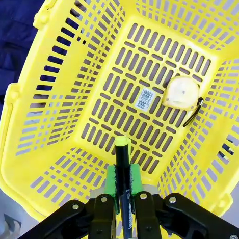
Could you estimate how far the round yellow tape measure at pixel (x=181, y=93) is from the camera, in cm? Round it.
Maybe 30 centimeters.
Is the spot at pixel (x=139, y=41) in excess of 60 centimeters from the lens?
nope
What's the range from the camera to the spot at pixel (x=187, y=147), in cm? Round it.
The spot at pixel (x=187, y=147) sits about 29 centimeters away.
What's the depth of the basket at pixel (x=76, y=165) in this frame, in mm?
The basket at pixel (x=76, y=165) sits about 305 millimeters away.
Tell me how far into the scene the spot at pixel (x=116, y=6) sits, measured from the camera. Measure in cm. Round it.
I'd say 25 centimeters.
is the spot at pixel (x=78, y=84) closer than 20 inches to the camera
yep
